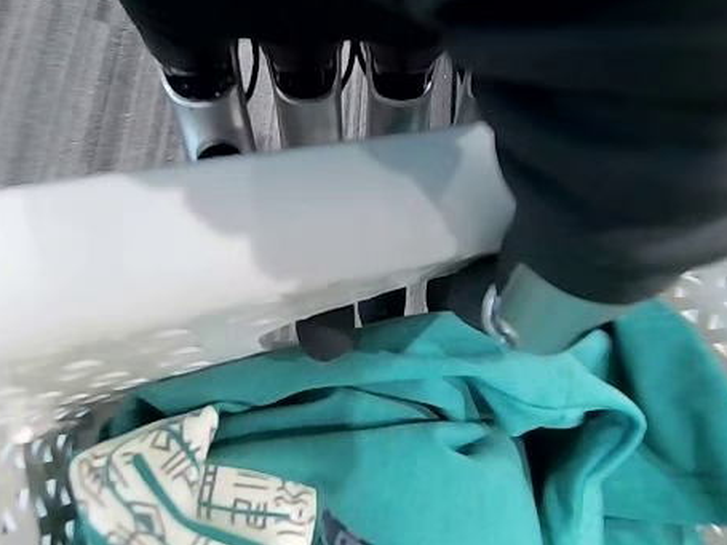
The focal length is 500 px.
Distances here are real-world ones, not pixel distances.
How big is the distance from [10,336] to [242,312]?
0.097 ft

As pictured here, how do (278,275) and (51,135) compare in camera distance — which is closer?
(278,275)

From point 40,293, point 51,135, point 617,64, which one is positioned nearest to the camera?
point 617,64

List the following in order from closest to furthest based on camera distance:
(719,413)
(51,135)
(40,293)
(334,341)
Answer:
1. (40,293)
2. (334,341)
3. (719,413)
4. (51,135)

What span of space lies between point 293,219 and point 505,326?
0.166ft

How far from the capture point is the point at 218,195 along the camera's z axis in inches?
2.67

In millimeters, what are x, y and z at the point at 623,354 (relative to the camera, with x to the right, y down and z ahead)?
(85, 27, 165)

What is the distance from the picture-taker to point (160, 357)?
0.10 metres

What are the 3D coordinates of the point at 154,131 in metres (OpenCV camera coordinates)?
(-0.255, -0.171, 0.609)

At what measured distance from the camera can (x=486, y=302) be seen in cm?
9.9

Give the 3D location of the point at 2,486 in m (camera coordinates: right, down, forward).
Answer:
(-0.084, 0.050, 0.117)

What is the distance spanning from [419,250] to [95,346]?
0.162ft

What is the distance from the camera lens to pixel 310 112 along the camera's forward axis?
0.425ft

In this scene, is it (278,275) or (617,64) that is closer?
(617,64)

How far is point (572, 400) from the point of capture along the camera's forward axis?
0.434ft

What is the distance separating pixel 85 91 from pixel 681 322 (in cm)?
63.5

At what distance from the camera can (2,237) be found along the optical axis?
0.207ft

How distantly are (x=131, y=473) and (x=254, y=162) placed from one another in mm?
82

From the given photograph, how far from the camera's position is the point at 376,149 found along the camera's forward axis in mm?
75

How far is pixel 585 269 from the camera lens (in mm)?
70

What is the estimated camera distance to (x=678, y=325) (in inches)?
6.29

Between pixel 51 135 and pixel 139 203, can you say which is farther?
pixel 51 135
